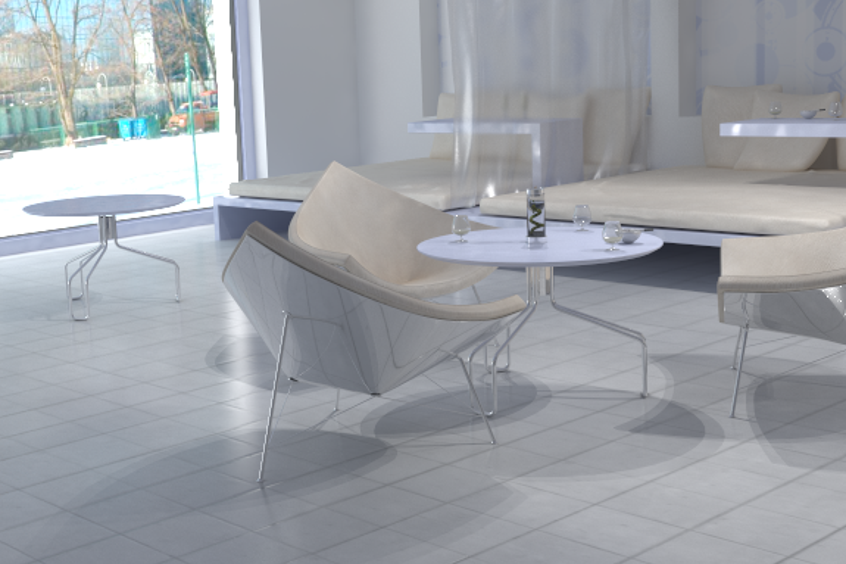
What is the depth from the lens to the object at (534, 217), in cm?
452.3
